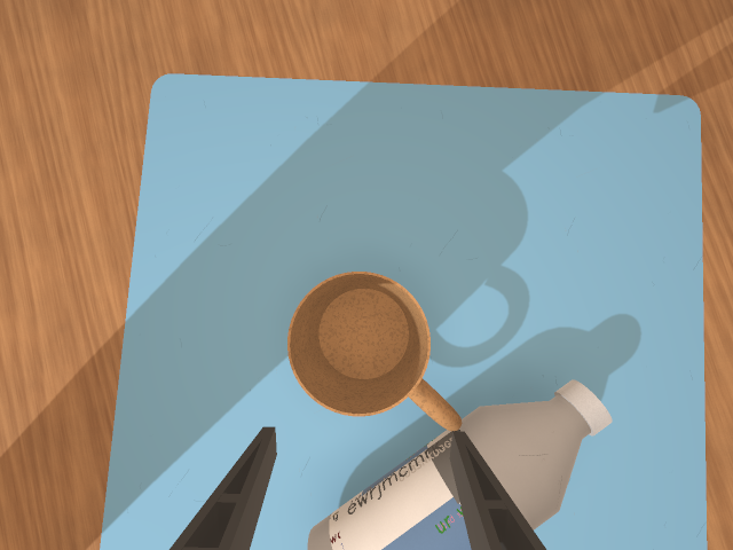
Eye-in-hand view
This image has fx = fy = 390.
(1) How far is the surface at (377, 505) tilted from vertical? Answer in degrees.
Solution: 27 deg.
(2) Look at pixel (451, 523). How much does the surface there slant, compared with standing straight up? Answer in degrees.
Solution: 77 deg.
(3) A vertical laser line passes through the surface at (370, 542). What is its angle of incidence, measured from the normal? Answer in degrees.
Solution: 38 deg.
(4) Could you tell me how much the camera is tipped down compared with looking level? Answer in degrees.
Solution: 85 deg.
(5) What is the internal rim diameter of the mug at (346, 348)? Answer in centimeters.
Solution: 6.9 centimetres.
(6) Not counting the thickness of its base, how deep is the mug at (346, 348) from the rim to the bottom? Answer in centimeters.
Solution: 7.7 centimetres.
